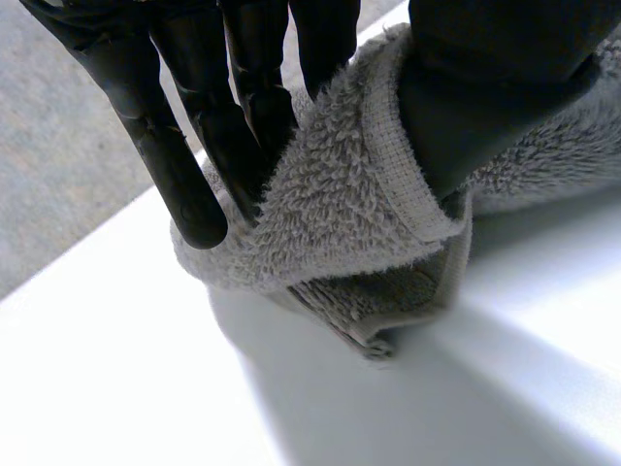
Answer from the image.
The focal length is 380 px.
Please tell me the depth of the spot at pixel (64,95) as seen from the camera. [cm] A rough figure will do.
58 cm
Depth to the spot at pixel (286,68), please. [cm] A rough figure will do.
73 cm
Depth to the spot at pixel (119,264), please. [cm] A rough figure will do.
41 cm
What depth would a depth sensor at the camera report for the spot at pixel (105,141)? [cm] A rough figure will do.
62 cm
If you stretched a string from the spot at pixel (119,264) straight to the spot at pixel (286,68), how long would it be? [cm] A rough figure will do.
50 cm
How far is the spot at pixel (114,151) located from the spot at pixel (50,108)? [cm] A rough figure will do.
10 cm
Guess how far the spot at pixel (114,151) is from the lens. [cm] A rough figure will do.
63 cm
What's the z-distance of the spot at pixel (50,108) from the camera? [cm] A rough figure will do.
57 cm
